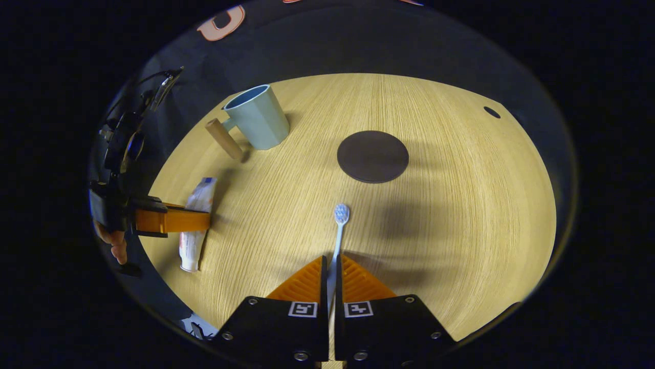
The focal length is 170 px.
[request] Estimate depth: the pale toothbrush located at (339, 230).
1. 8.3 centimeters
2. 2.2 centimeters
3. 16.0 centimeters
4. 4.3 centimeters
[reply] 3.
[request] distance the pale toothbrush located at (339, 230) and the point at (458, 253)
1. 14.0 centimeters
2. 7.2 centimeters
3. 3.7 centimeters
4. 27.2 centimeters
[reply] 1.
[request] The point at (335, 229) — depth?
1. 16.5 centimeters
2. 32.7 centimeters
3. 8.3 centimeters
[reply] 1.
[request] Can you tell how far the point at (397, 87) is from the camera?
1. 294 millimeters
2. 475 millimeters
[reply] 1.
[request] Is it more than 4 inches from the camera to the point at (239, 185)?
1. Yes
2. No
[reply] 1.
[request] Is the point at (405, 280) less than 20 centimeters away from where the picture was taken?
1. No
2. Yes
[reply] 2.
